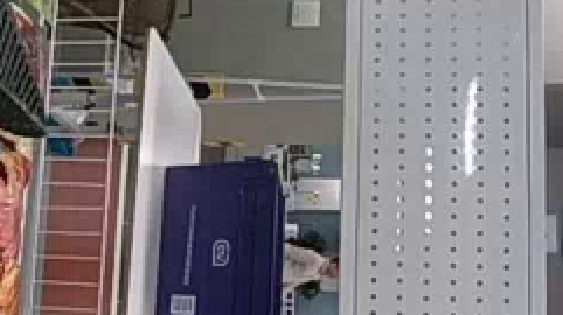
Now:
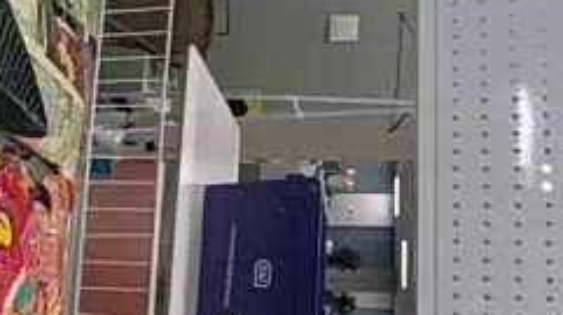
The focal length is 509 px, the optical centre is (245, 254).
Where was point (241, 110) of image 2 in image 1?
[204, 93]
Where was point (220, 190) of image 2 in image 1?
[180, 171]
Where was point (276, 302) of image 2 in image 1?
[234, 280]
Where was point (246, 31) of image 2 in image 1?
[209, 14]
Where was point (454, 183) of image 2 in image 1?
[374, 163]
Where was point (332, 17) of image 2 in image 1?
[295, 2]
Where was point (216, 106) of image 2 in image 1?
[176, 88]
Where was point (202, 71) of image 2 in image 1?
[162, 53]
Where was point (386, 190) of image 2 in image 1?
hidden
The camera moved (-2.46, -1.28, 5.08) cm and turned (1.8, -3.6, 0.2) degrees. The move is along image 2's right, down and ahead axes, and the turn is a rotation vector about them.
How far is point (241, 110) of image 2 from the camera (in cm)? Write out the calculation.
Same point in image 1: (204, 93)
Lens distortion: small
Without the rotation = (204, 93) rotated by (-1.8, 3.6, -0.2) degrees = (236, 111)
Parallax in x = 236 - 241 = -5 px, too small to triangulate
Depth ≈ 220.3 cm
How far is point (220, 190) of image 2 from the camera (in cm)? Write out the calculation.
Same point in image 1: (180, 171)
Lens distortion: small
Without the rotation = (180, 171) rotated by (-1.8, 3.6, -0.2) degrees = (212, 188)
Parallax in x = 212 - 220 = -8 px, too small to triangulate
Depth ≈ 141.2 cm
